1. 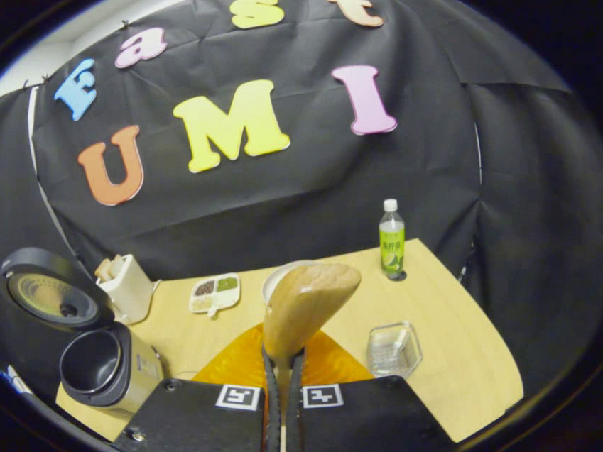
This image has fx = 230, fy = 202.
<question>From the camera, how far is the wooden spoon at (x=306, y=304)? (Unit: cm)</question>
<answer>8.3</answer>
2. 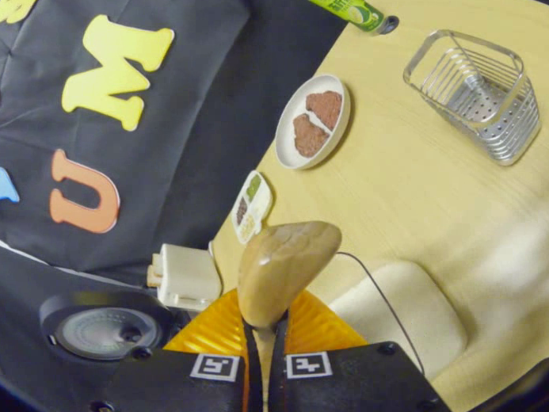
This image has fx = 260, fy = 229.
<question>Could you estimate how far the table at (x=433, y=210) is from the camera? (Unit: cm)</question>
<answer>23.5</answer>
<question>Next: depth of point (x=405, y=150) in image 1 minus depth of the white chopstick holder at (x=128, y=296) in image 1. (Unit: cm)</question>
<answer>24.8</answer>
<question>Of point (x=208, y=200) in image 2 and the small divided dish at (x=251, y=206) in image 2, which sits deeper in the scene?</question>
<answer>point (x=208, y=200) in image 2</answer>
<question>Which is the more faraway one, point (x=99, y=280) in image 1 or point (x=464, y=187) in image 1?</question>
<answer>point (x=464, y=187) in image 1</answer>
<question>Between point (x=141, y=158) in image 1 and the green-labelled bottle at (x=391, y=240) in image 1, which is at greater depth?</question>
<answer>point (x=141, y=158) in image 1</answer>
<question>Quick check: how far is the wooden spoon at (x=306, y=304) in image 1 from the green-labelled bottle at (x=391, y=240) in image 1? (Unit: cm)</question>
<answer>48.4</answer>
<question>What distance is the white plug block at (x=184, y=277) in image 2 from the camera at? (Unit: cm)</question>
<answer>59.5</answer>
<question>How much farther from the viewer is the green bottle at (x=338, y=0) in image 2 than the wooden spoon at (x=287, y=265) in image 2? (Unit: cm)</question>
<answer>18.1</answer>
